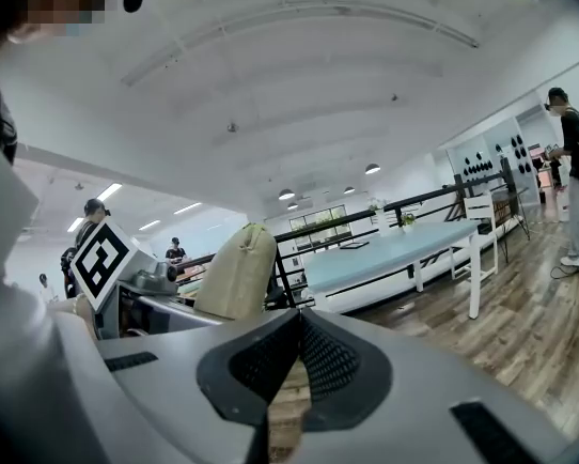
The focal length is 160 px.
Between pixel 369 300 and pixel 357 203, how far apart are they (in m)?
6.061

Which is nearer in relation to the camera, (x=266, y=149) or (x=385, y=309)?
(x=385, y=309)

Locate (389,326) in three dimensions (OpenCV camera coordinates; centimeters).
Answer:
(85.7, 83.9, 114.3)

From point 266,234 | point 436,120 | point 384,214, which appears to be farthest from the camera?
point 436,120

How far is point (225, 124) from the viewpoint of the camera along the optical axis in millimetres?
2599

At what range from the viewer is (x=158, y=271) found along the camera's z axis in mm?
156

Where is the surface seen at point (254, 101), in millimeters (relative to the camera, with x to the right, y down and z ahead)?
(-664, -2329, 2400)

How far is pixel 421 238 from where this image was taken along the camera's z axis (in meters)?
0.805

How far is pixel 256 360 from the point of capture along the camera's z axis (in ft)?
0.217

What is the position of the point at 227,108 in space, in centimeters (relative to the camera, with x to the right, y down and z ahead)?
(-112.6, -212.7, 232.6)

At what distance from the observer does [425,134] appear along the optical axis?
116.48 inches

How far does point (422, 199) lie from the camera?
4.950ft

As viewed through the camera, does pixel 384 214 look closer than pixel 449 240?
No

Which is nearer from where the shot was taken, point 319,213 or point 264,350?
point 264,350

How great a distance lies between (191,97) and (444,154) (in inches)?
263.05

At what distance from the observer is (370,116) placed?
133.33 inches

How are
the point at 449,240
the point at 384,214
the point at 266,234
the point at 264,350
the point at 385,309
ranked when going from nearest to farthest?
1. the point at 264,350
2. the point at 266,234
3. the point at 449,240
4. the point at 384,214
5. the point at 385,309

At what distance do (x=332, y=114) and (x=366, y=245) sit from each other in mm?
3647

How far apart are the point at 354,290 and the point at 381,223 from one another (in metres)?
1.068

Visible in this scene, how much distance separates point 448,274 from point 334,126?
4129 mm

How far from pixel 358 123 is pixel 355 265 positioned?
4553 mm

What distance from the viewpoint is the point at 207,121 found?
2.371 metres

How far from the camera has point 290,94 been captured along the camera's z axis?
2452mm
